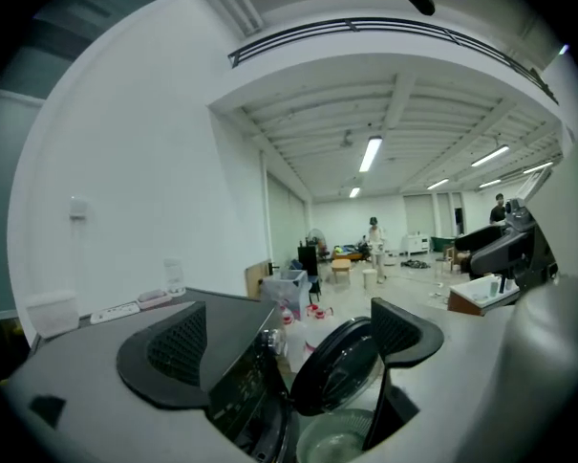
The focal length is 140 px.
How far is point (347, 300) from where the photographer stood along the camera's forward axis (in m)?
2.519

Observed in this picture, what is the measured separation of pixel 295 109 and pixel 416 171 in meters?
4.225

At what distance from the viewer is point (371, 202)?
17.993 ft

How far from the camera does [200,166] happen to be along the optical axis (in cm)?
104.7

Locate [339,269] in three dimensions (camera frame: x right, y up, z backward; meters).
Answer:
(1.265, -0.944, -3.442)

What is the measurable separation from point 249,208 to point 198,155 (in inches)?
34.59

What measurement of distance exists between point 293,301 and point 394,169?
433.9 cm

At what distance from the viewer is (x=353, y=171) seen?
367.9 centimetres

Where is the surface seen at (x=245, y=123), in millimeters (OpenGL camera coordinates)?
(-560, 1383, -1561)

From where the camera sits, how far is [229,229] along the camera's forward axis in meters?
1.385

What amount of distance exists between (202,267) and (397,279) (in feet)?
13.140

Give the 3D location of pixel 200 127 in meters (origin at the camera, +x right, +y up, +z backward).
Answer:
(-0.795, 0.934, -1.010)

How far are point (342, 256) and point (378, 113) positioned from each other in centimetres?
493.5

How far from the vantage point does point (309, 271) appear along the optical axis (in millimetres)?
3088

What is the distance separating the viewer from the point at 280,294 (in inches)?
63.78

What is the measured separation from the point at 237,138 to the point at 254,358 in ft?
6.693

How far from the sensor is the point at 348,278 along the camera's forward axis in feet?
11.526

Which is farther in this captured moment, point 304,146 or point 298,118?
point 304,146

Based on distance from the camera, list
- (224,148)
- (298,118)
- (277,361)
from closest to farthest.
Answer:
(277,361) → (224,148) → (298,118)

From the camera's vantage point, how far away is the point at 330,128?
196.6 centimetres

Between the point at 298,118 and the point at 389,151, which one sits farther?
the point at 389,151

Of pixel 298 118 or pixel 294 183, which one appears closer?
pixel 298 118

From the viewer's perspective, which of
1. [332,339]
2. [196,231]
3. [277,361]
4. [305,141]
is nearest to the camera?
[277,361]
